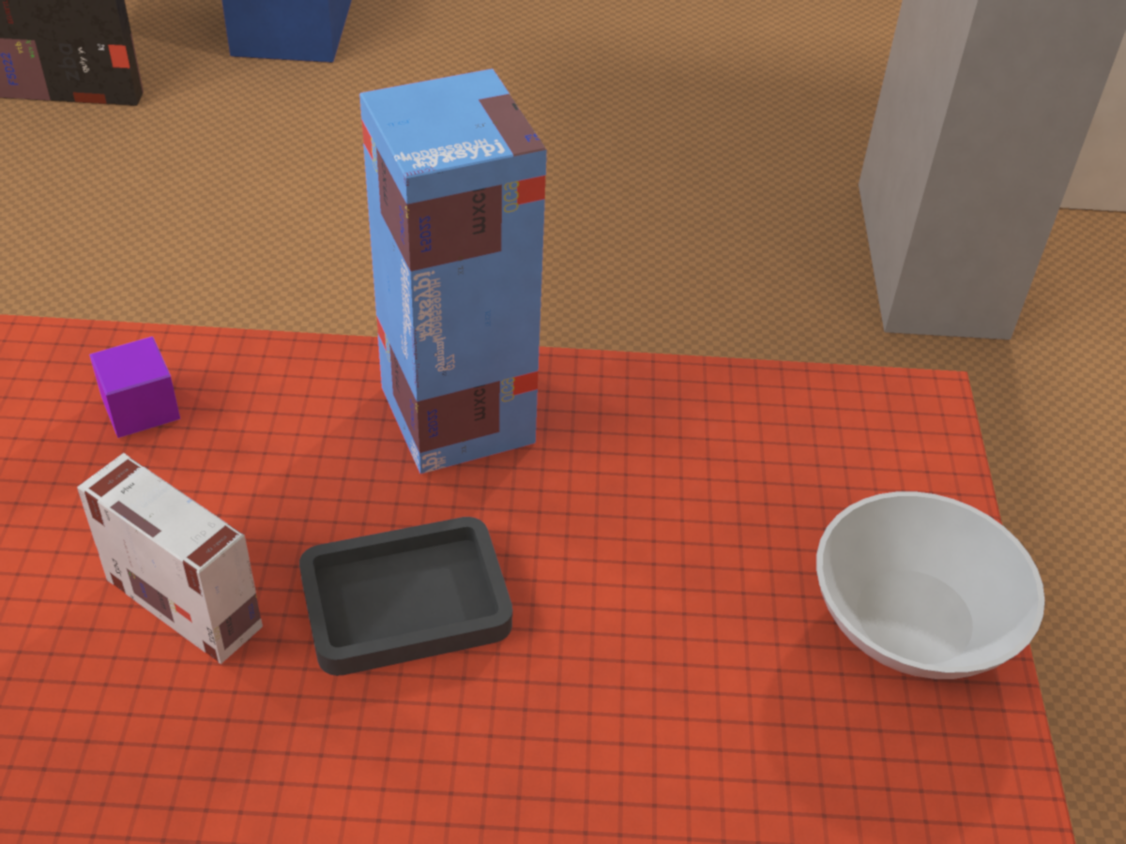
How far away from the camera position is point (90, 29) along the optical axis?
2.195 metres

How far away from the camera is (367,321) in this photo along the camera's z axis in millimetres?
1955

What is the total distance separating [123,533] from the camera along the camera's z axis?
2.186 feet

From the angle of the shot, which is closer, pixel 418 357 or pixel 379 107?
pixel 379 107

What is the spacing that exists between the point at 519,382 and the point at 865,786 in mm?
277

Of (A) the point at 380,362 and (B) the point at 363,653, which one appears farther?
(A) the point at 380,362

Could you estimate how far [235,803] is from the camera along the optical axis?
638mm

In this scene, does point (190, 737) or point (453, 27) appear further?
point (453, 27)

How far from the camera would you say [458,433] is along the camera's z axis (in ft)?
2.529

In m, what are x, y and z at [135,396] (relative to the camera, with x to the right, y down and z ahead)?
(-0.240, -0.014, 0.777)

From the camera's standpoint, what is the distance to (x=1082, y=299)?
6.732 feet

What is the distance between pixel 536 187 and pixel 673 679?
0.833 feet

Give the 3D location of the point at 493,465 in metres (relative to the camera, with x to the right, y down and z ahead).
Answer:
(-0.040, 0.025, 0.790)

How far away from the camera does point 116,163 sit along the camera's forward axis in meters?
2.187

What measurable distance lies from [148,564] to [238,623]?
5.3 cm

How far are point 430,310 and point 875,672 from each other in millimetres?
291

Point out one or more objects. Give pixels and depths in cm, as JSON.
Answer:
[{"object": "box", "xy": [456, 263], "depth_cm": 68.3}]

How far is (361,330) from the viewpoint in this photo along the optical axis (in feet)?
6.369
